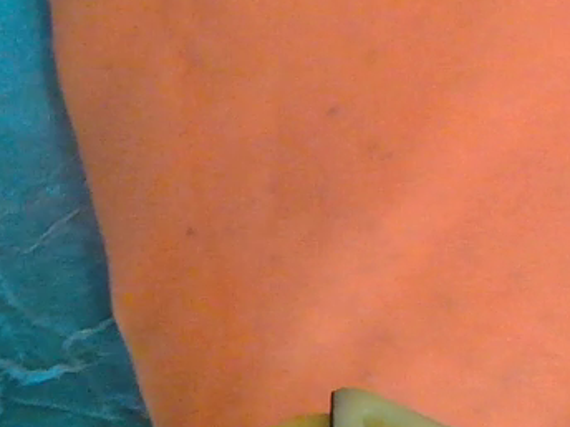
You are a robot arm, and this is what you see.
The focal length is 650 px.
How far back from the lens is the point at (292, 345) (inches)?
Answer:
4.9
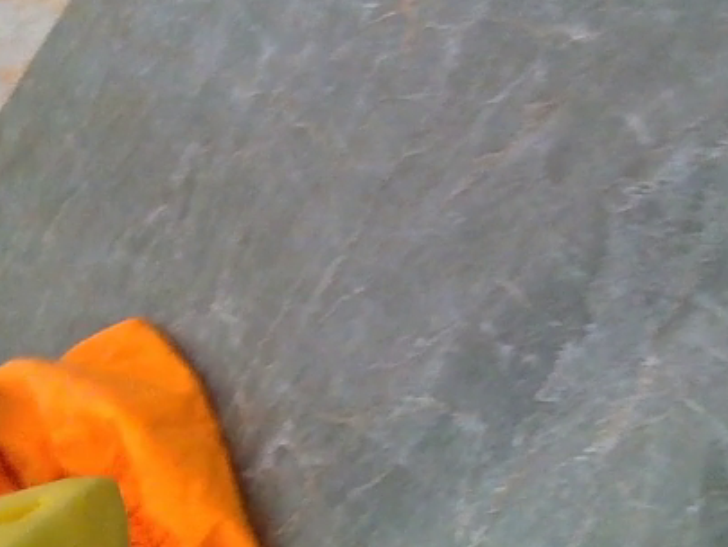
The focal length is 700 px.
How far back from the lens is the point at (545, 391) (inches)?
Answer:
8.1
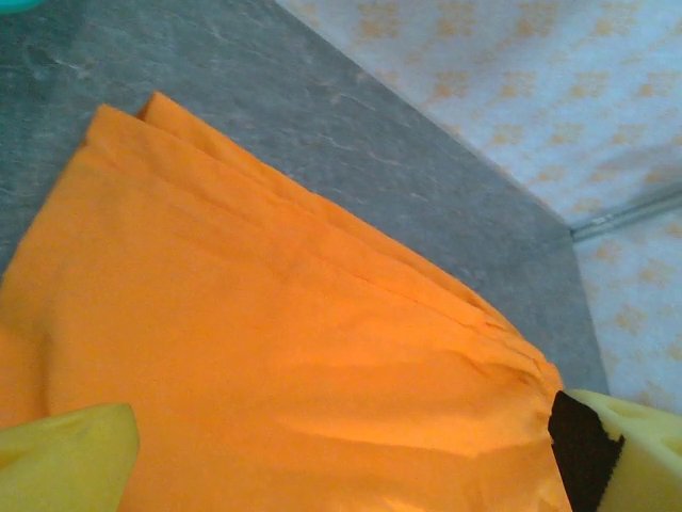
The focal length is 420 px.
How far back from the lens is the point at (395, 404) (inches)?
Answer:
13.1
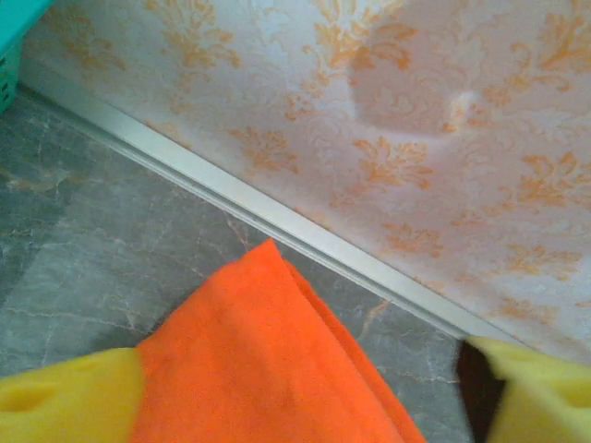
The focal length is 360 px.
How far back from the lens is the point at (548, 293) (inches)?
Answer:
11.8
